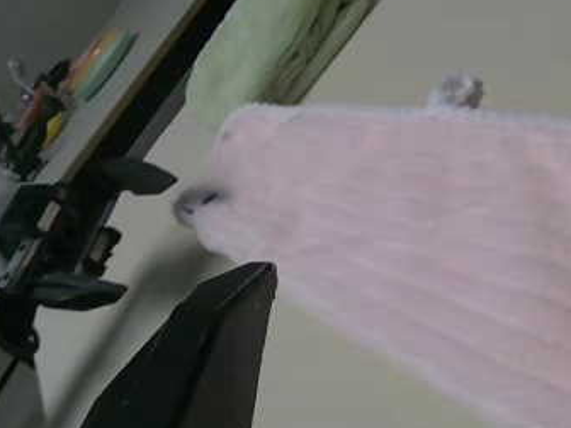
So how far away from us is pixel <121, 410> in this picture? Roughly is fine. About 86 mm
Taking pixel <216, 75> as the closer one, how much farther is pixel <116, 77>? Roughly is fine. About 788 mm
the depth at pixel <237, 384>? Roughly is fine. About 107 mm
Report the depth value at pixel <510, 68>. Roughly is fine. About 345 mm
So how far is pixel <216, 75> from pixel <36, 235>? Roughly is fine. About 216 mm
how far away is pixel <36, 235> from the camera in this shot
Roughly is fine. About 455 mm
